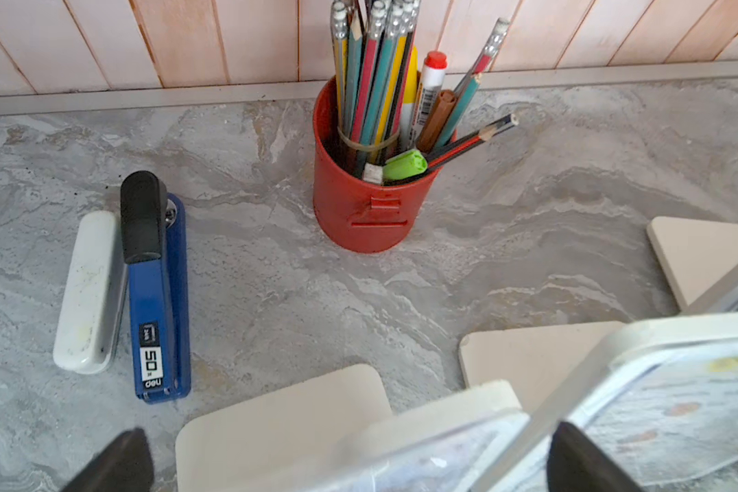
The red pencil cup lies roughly 22 centimetres from the fingertips.
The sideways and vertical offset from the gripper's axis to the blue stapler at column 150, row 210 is 14 centimetres to the left and 7 centimetres down.
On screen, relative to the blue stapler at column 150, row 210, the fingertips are lower.
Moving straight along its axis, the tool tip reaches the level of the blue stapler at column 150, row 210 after 22 centimetres.
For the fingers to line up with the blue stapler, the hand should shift 14 centimetres to the left.
